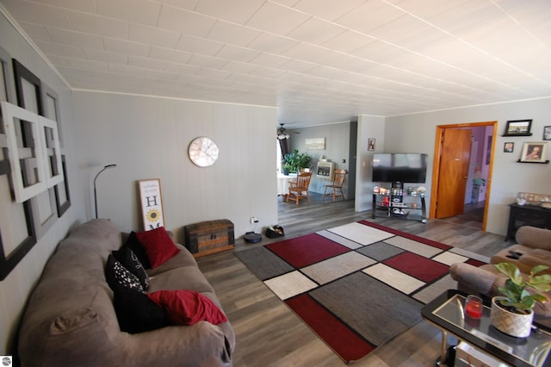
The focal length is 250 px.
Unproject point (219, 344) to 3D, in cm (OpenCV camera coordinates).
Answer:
(-31, 91, 140)

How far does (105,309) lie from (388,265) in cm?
332

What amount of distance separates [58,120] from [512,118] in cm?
661

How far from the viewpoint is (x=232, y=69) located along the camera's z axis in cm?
245

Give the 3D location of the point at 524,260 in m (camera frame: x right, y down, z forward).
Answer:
(2.59, 0.80, 2.56)

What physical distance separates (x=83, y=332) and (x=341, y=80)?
10.0 feet

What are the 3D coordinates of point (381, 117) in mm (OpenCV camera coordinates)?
(2731, -1691, 6332)

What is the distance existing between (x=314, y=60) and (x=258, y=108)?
2.34 m

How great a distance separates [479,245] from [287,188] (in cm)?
490

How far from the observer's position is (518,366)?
141 cm

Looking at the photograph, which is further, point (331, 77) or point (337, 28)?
point (331, 77)

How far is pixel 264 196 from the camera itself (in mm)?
4777

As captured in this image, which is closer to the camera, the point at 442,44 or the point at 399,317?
the point at 442,44

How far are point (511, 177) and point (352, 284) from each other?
12.6 feet

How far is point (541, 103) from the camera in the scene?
4055 millimetres

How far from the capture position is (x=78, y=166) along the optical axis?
10.4ft

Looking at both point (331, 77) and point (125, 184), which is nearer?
point (331, 77)

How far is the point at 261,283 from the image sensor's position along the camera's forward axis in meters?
3.08

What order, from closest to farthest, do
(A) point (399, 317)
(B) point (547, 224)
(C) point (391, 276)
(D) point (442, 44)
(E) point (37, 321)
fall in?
1. (E) point (37, 321)
2. (D) point (442, 44)
3. (A) point (399, 317)
4. (C) point (391, 276)
5. (B) point (547, 224)

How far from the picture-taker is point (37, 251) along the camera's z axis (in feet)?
5.15

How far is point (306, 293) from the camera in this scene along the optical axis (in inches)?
112

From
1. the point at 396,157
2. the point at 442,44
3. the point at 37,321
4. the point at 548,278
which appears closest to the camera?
the point at 37,321

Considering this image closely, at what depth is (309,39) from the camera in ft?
5.86
